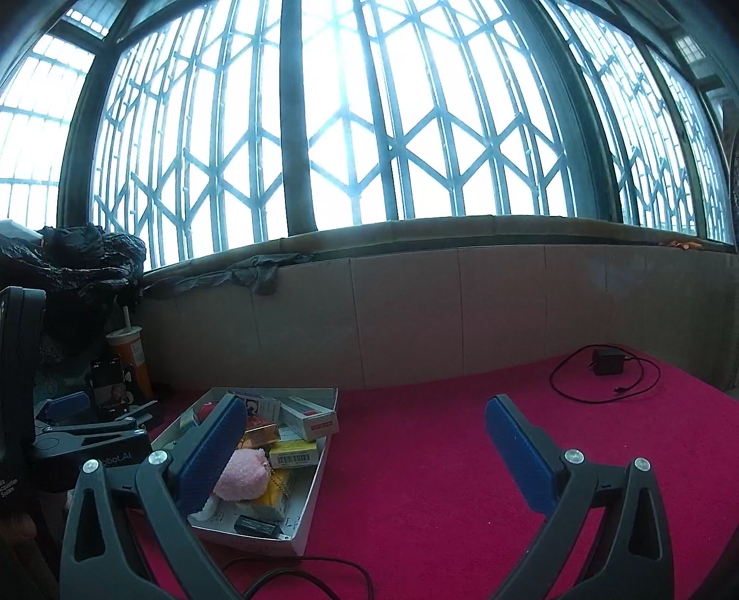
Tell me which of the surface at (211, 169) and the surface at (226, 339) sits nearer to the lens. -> The surface at (226, 339).
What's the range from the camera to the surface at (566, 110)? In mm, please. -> 591 millimetres.
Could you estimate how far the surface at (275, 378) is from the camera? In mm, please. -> 549 millimetres.
